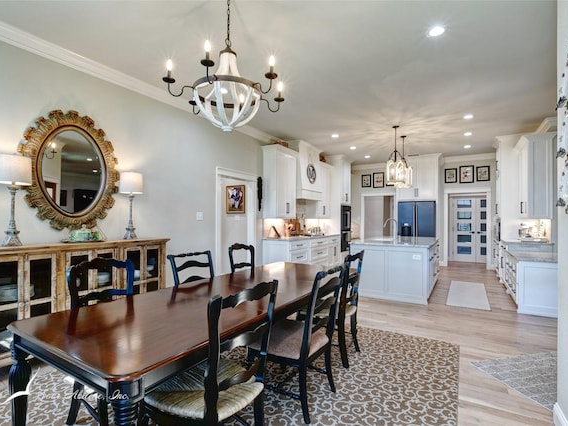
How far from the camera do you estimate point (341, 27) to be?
2.57 metres

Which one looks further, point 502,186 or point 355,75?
point 502,186

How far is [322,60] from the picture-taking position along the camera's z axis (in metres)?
3.11

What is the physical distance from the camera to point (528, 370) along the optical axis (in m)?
2.64

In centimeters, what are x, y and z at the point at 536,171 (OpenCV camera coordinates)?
(395, -65, 485)

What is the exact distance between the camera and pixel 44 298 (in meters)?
2.58

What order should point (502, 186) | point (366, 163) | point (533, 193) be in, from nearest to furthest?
point (533, 193) < point (502, 186) < point (366, 163)

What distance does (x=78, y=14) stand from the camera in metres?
2.42

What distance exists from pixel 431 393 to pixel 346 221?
6064mm

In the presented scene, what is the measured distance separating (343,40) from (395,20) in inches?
18.0

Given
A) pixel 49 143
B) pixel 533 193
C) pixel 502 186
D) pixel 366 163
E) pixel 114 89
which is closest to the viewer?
pixel 49 143

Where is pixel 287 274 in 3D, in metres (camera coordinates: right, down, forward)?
(0.03, 0.57, 2.88)

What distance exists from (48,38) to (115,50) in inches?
20.8

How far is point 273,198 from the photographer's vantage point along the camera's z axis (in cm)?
571

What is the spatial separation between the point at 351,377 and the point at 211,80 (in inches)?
96.1

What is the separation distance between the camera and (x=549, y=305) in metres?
4.01

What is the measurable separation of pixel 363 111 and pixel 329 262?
3761 millimetres

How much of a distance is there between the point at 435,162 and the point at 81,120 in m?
7.13

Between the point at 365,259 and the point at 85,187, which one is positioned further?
the point at 365,259

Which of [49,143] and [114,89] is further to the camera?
[114,89]

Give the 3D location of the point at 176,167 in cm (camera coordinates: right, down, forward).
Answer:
(-140, -60, 406)

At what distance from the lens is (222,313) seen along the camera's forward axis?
67.1 inches

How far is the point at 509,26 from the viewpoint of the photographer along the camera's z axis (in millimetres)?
2533
